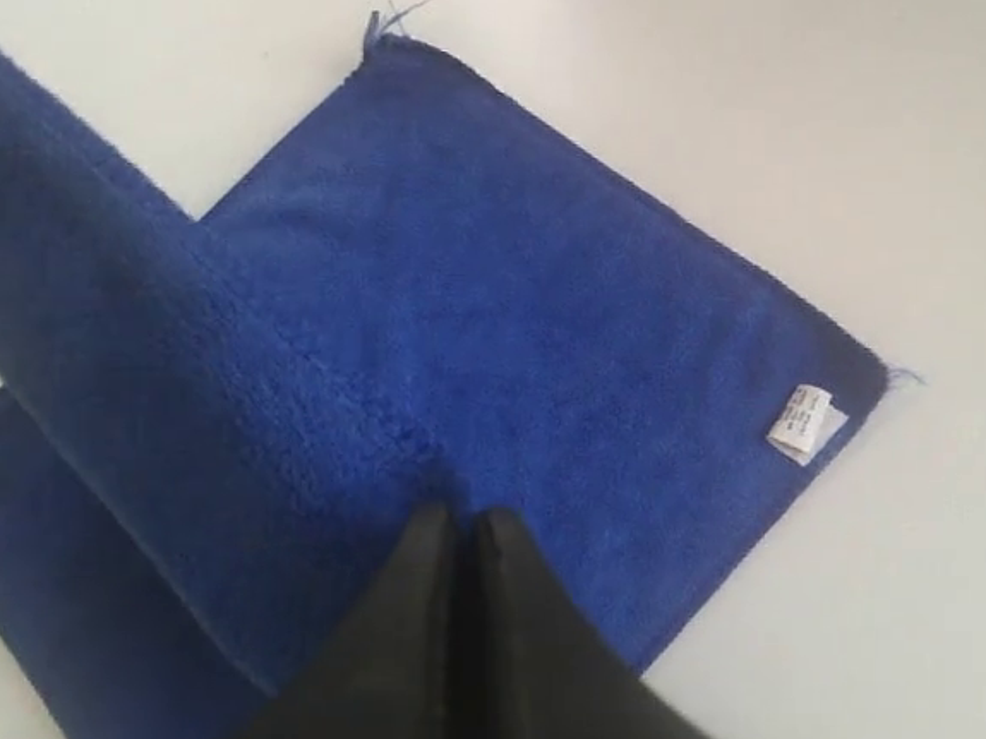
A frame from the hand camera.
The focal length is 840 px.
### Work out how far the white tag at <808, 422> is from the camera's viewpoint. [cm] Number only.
32.2

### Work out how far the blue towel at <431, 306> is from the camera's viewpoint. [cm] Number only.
35.9

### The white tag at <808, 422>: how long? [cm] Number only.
2.9

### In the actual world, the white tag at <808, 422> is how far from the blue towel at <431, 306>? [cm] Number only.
15.6

